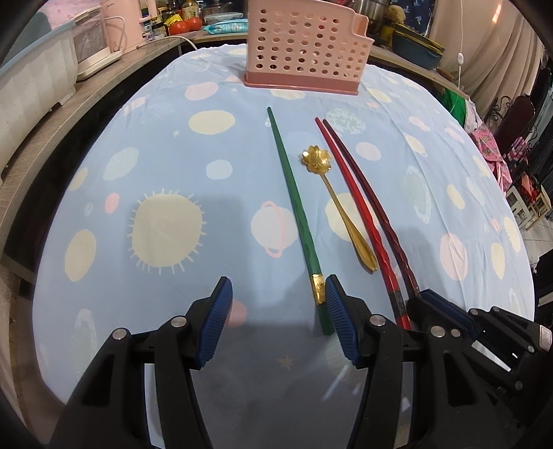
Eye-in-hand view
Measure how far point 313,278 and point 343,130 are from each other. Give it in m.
0.176 m
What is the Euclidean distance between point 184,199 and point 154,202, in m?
0.028 m
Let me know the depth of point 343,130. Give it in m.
0.221 m
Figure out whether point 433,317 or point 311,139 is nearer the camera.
Point 433,317
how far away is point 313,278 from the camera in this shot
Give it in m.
0.134 m
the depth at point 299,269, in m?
0.140 m
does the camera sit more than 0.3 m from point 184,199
No
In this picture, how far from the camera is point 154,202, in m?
0.157 m
